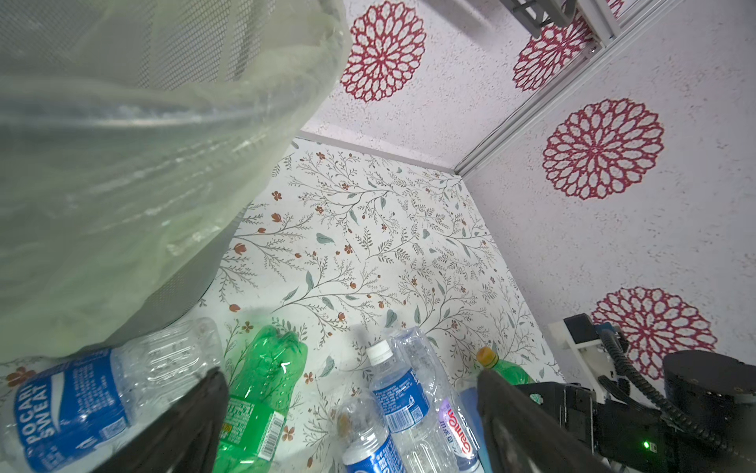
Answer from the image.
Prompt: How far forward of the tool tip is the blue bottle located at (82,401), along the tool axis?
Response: ~0.049 m

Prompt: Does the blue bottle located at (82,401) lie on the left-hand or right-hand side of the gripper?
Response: left

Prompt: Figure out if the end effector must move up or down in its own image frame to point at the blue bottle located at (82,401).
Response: down

